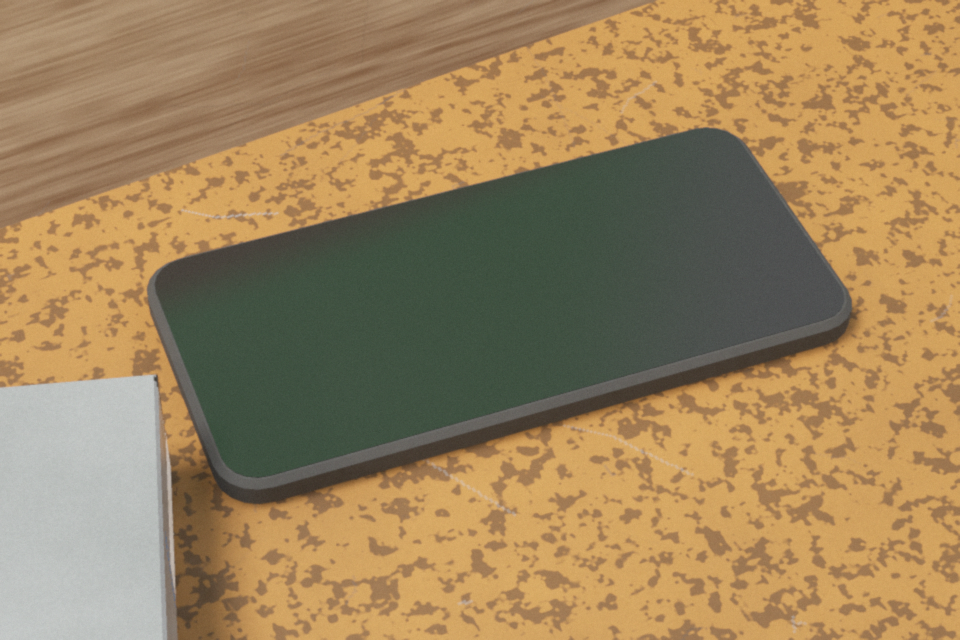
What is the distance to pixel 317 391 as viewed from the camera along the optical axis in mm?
489

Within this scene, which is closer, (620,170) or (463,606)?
(463,606)

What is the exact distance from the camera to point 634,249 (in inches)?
20.52

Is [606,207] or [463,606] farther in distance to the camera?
[606,207]

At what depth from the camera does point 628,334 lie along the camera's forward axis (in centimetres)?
50.2

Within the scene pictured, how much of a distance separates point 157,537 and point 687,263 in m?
0.153

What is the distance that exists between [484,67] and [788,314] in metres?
0.120

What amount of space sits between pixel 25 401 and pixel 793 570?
0.165 m

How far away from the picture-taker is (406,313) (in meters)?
0.506

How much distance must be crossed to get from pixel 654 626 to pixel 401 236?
12.0cm

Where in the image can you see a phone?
[488, 311]

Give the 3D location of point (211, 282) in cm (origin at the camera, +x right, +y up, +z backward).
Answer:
(-6.2, 0.9, -51.2)

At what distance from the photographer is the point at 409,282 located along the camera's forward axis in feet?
1.682

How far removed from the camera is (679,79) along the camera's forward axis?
1.894 ft

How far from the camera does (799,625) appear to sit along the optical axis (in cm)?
45.6

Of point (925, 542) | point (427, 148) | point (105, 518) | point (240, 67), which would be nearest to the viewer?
point (105, 518)

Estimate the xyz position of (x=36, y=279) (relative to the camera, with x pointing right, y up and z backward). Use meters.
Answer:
(-0.106, 0.010, -0.523)

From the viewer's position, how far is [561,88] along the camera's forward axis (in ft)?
1.883
